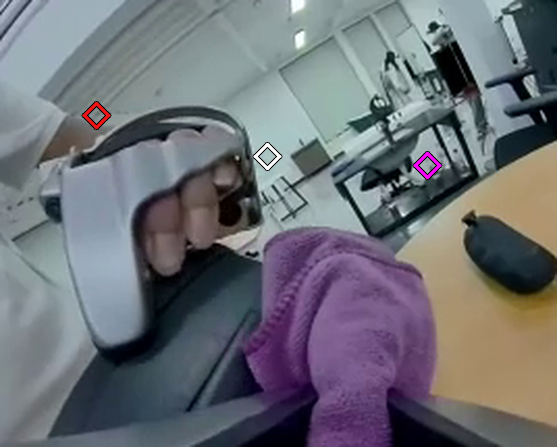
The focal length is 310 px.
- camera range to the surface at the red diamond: 3.30 meters
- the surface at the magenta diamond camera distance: 2.49 meters
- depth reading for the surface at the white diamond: 5.21 meters
